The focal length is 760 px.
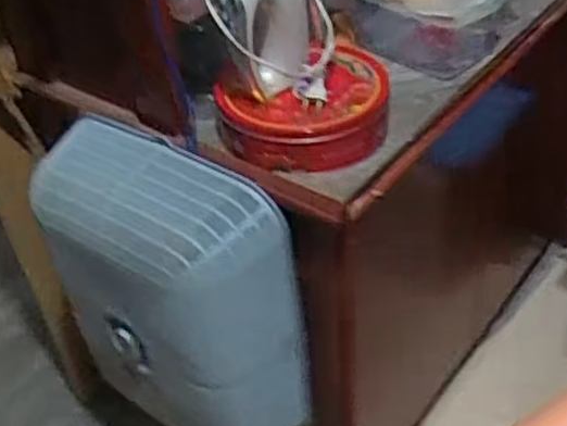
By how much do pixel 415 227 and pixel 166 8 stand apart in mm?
924

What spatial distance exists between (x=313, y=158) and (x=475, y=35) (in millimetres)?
354

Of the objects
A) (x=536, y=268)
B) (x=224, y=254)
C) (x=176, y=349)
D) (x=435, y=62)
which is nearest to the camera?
(x=224, y=254)

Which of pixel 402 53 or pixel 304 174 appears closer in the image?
pixel 304 174

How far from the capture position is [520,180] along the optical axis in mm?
1779

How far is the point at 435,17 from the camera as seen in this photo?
1.104 metres

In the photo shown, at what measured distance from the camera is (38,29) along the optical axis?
3.791ft

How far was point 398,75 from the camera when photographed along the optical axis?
111.8 cm

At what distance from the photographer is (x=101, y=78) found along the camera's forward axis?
46.53 inches

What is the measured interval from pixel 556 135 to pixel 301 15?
2.676 feet

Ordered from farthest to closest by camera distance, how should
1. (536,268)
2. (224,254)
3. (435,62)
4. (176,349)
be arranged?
(536,268), (435,62), (176,349), (224,254)

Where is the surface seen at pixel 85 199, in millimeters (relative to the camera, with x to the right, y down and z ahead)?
(-260, -17, 1026)

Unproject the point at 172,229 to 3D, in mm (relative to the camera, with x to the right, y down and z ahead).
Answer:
(-138, 22, 967)

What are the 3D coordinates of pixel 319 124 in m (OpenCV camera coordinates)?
(0.047, -0.112, 0.979)

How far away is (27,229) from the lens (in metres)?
1.442

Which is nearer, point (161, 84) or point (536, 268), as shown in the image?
point (161, 84)

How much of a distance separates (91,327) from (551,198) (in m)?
1.190

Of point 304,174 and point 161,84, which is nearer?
point 304,174

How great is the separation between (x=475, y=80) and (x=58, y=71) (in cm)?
64.1

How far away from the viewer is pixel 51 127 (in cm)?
129.1

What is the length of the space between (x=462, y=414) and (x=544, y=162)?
0.612m

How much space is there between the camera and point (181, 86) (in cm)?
109.2

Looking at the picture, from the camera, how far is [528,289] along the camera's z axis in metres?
1.936
